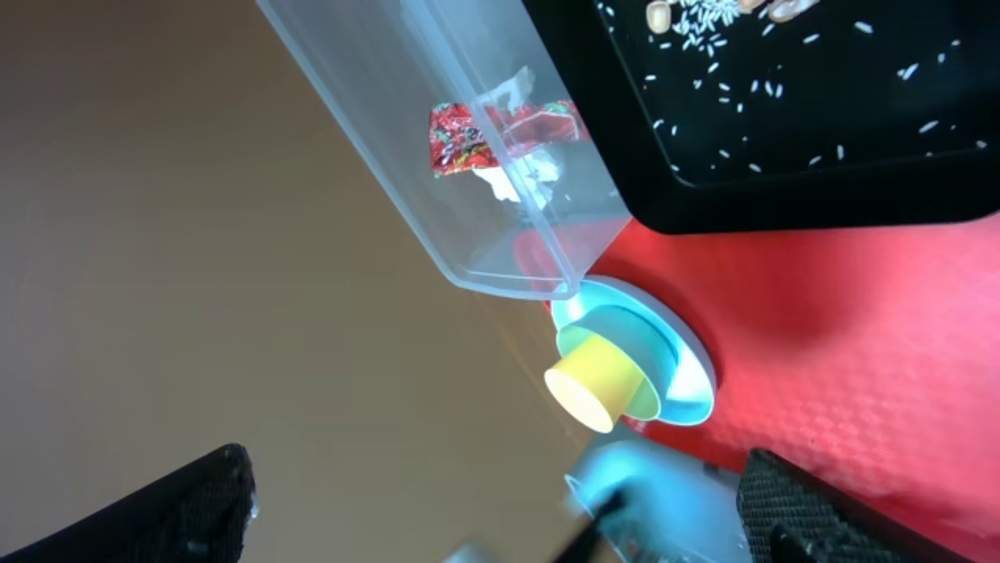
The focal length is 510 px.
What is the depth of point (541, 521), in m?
0.824
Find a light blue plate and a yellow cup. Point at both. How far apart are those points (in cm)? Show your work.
Light blue plate: pixel (685, 401), depth ≈ 47.4 cm
Yellow cup: pixel (596, 377), depth ≈ 43.3 cm
Gap across the image ≈ 9.7 cm
Depth gap = 47.4 − 43.3 = 4.1 cm
Straight-line distance = √(gap across the image² + depth gap²) = √(9.7² + 4.1²) = 10.5 cm
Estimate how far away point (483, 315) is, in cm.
75.8
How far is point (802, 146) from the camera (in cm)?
26.1
